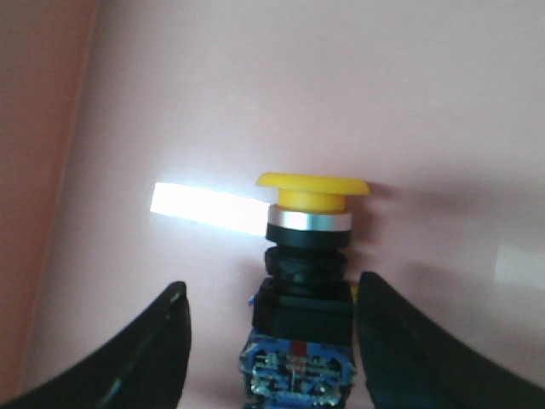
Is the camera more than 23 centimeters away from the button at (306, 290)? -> no
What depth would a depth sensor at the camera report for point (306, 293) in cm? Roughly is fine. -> 13 centimeters
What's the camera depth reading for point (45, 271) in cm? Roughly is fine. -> 18 centimeters
